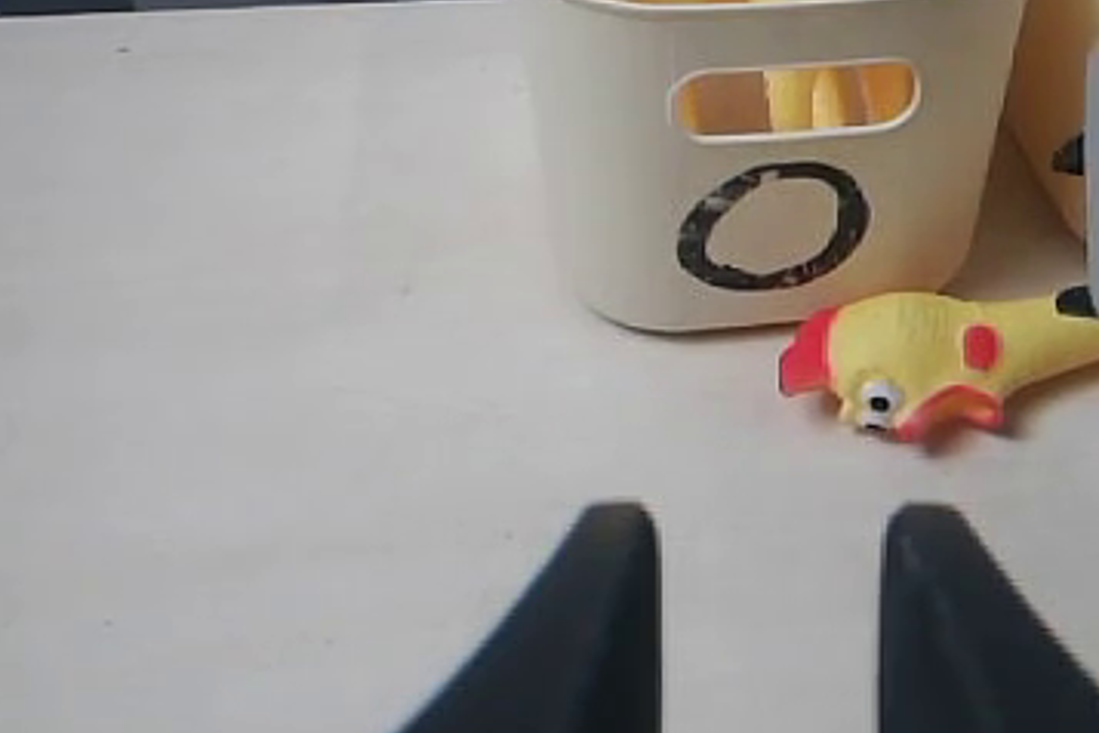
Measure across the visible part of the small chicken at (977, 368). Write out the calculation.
True size ≈ 4.0 cm
Edge pixels: (977, 303), (977, 423)
Size in pixels = 423 - 303 = 120 px
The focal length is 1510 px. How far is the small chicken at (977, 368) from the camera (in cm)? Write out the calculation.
Depth = focal length · true size / size in pixels = 1510 · 4.0 / 120 = 50.3 cm
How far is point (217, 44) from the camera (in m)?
0.69
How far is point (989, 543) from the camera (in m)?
0.47
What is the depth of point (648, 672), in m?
0.11
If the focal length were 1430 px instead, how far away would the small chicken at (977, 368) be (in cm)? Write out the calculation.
Depth = focal length · true size / size in pixels = 1430 · 4.0 / 120 = 47.7 cm
